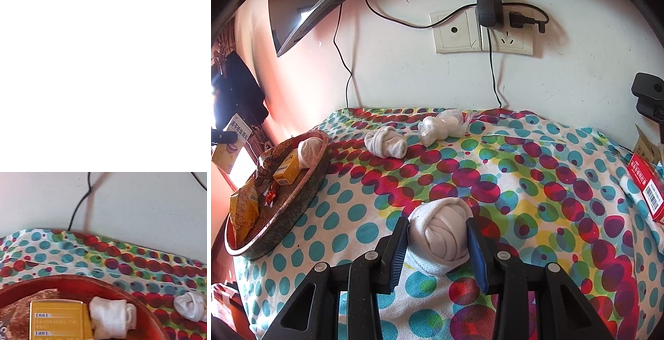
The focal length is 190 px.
Is the distance from the camera to the spot at pixel (194, 276) smaller than the distance from the camera to the rolled white sock seen at (111, 319)? Reply YES or NO.

NO

How far does the camera sit from the spot at pixel (71, 222)? A rough figure will do. Answer in a sentence.

It's roughly 17 inches from the lens.

Which is closer to where the photo was taken from, the spot at pixel (124, 173) or the spot at pixel (143, 329)? Answer in a sentence.

It's the spot at pixel (143, 329).

